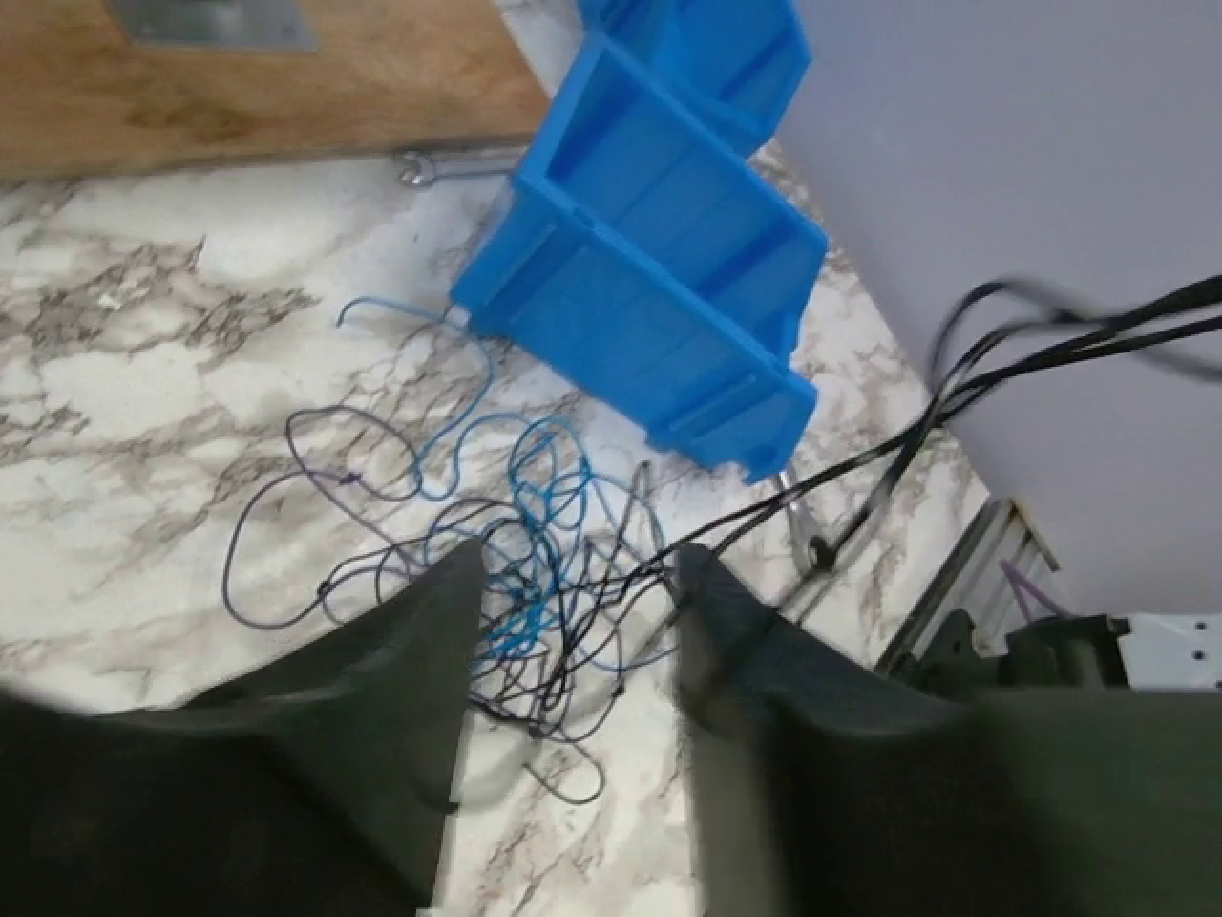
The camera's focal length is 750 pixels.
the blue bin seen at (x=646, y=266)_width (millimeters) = 173
